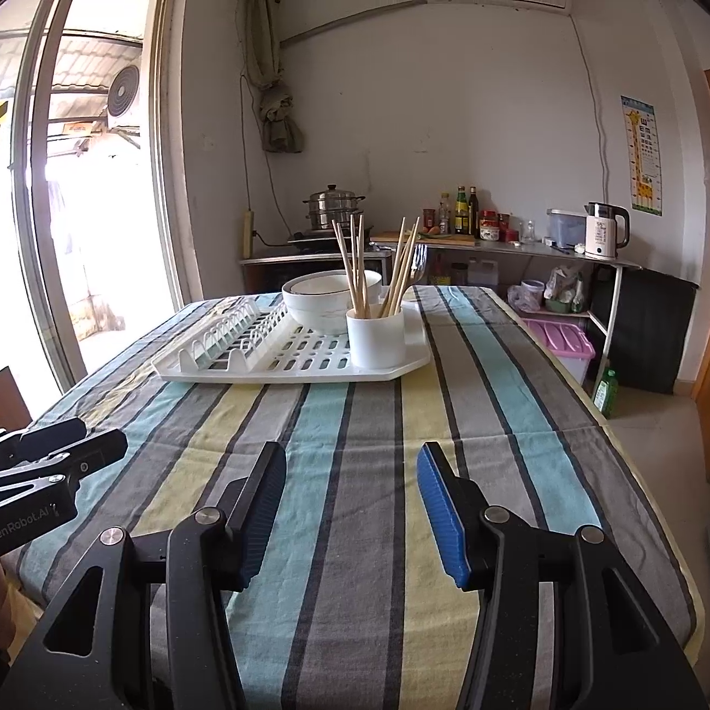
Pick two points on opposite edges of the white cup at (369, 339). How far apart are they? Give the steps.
Actual size ≈ 6.4 cm
Opposite edges: (349, 339), (404, 339)
Apparent size = 404 - 349 = 55 px
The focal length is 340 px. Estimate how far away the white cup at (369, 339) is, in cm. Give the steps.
Distance from the camera = focal length * actual size / apparent size = 340 * 6.4 / 55 = 39.6 cm
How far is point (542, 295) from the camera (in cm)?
146.3
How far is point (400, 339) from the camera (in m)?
0.382
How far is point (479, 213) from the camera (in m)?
1.497
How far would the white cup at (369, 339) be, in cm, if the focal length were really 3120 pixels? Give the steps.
Distance from the camera = focal length * actual size / apparent size = 3120 * 6.4 / 55 = 363.1 cm
